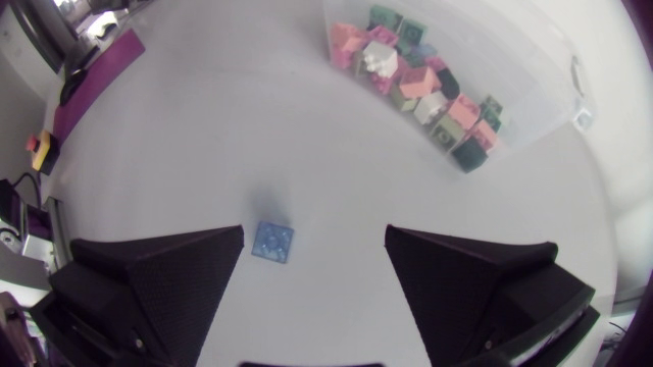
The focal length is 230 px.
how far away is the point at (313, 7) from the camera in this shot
about 0.361 meters
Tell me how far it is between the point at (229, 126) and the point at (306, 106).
about 0.096 meters
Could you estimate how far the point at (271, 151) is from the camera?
about 0.248 meters
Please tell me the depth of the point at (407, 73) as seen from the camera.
about 0.203 meters
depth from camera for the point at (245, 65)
about 0.300 meters
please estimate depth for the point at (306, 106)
about 0.269 meters
